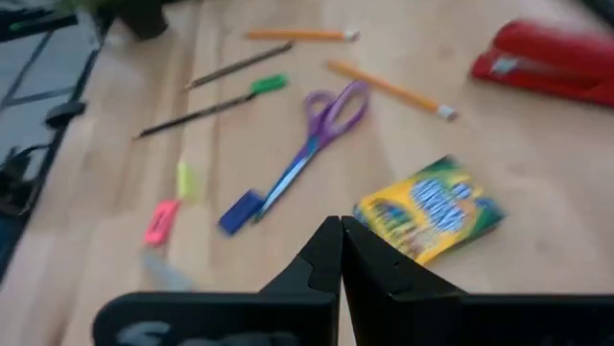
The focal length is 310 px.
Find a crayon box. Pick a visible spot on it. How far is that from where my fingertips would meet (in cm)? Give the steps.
Where the fingertips would meet: at (339, 227), depth: about 10.9 cm
Crayon box: at (431, 210), depth: about 26.1 cm
Ahead = object depth - fingertip depth = 26.1 - 10.9 = 15.2 cm
Right of the fingertips: about 9.2 cm
Down from the fingertips: about 1.3 cm
Total distance = sqrt(ahead^2 + right^2 + down^2) = sqrt(15.2^2 + 9.2^2 + 1.3^2) = 17.8 cm
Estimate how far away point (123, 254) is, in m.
0.320
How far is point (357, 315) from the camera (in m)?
0.082
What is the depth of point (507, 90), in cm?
34.6
